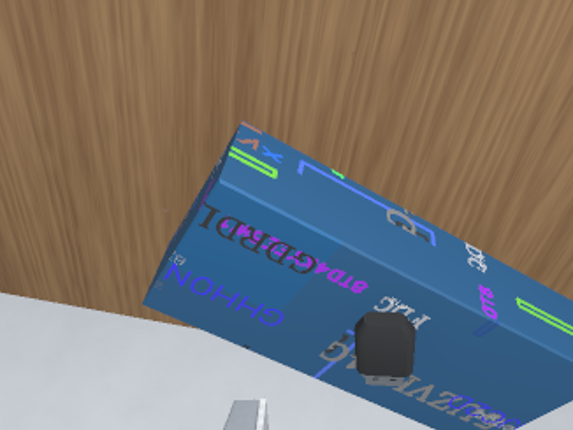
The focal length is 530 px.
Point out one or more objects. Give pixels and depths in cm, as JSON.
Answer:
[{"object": "box", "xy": [352, 258], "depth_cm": 16.5}, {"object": "plug", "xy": [384, 348], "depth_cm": 17.8}]

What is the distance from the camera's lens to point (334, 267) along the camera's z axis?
0.552 ft

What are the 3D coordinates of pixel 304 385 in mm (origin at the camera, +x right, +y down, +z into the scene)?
(23, 206, 645)

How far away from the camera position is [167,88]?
173 millimetres

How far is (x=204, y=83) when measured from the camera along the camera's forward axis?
0.169 metres

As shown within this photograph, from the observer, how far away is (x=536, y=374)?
0.190m

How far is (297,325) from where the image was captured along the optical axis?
19.1cm

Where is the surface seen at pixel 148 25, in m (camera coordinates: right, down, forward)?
(-0.041, -0.057, 0.159)

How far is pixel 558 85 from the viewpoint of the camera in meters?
0.152

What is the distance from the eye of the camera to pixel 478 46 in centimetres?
14.8

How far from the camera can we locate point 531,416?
209 millimetres
